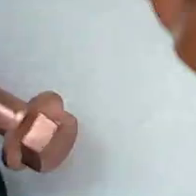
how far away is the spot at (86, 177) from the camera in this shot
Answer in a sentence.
The distance from the camera to the spot at (86, 177) is 23.7 centimeters.
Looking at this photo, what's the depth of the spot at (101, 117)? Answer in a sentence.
From the lens, the spot at (101, 117) is about 22.6 centimeters away.
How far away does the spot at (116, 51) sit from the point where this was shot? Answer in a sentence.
The spot at (116, 51) is at a depth of 21.5 centimeters.
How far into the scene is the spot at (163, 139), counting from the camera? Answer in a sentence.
The distance from the camera to the spot at (163, 139) comes out to 22.9 centimeters.
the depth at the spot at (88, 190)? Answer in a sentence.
The spot at (88, 190) appears at a camera distance of 24.0 centimeters.
